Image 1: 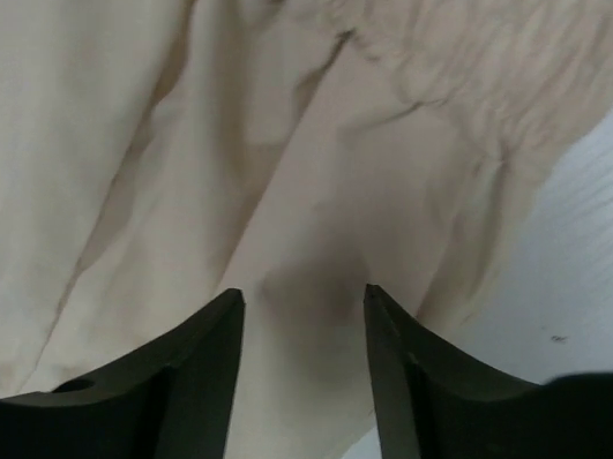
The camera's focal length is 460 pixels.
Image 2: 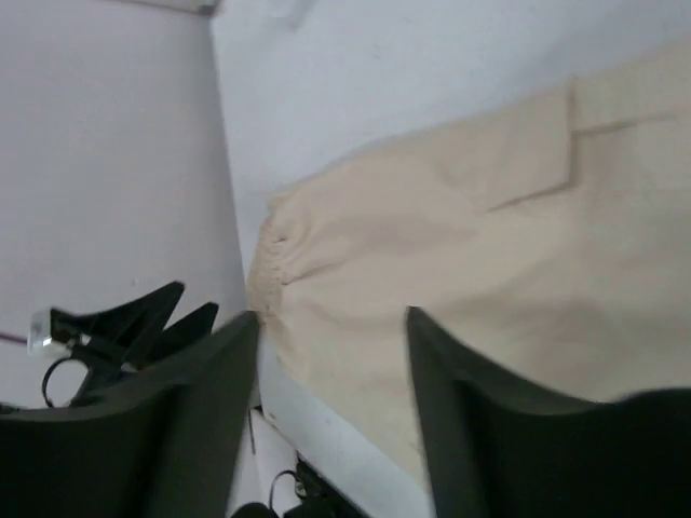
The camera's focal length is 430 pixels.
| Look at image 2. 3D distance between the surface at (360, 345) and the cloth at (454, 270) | 0.15m |
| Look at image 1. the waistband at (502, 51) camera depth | 0.14m |
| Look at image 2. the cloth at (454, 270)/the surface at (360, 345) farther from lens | The surface at (360, 345) |
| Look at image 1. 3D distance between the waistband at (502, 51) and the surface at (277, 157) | 0.08m |
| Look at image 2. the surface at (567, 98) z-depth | 0.21m |
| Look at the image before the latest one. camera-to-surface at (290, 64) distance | 0.16m |
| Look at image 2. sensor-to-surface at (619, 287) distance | 0.21m |
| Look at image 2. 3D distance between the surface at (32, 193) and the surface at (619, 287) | 0.75m |
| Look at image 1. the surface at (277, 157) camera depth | 0.18m |
